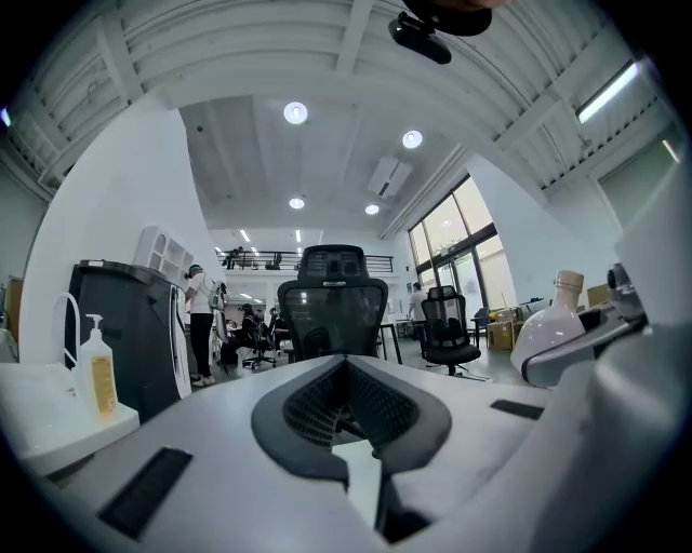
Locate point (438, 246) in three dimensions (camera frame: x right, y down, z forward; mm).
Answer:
(3381, -1084, 5420)

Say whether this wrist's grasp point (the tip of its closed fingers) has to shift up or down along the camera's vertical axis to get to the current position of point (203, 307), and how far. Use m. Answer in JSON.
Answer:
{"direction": "down", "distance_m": 0.331}

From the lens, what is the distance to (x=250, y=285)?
5.719 metres

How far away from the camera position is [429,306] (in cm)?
186.0

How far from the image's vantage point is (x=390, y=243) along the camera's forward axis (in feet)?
26.120

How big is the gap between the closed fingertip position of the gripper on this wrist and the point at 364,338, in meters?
0.737

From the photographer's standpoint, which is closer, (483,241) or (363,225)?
(483,241)

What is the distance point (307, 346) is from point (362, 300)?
0.358 meters

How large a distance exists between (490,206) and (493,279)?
186.5cm

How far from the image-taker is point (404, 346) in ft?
14.266

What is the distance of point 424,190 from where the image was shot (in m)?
4.967

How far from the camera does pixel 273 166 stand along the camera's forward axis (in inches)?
184.55

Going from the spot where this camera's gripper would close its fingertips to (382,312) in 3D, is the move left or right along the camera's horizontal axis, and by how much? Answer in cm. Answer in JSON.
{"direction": "right", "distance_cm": 17.3}

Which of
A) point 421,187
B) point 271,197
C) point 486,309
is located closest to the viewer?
point 486,309

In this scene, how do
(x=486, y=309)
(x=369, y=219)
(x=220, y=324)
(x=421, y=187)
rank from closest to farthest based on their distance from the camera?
(x=220, y=324) < (x=486, y=309) < (x=421, y=187) < (x=369, y=219)

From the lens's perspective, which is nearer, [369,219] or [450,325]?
[450,325]

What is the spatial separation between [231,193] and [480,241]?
8747 millimetres

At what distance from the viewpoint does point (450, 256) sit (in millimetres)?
4870

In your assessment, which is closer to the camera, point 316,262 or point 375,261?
point 316,262

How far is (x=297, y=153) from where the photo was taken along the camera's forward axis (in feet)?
14.457

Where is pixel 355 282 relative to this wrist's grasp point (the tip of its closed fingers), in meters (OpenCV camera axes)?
(0.036, -0.027, 0.624)

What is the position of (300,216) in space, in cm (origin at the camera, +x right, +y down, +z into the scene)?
(-191.8, -254.9, 655.3)

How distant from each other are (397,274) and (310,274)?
23.376ft

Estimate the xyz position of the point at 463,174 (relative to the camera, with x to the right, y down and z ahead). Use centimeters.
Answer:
(374.9, -325.8, 402.2)

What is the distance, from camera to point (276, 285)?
564.6cm

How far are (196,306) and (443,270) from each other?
6.443 meters

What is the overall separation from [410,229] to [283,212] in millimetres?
5594
